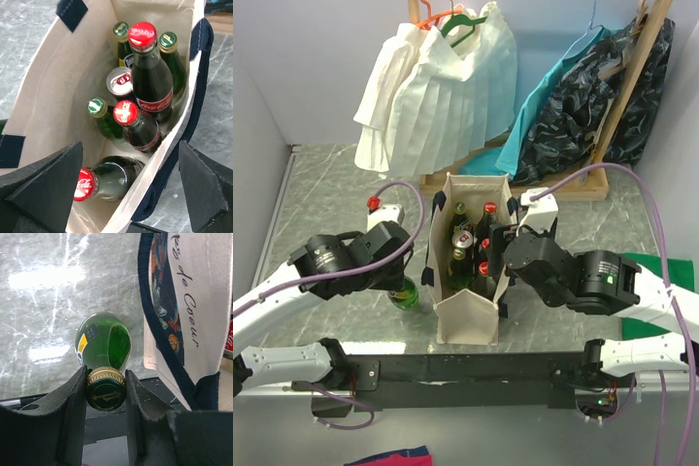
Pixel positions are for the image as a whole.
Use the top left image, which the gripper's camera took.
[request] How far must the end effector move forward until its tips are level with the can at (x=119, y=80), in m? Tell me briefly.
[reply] Still 0.194 metres.
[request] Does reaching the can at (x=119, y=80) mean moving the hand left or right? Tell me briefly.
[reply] left
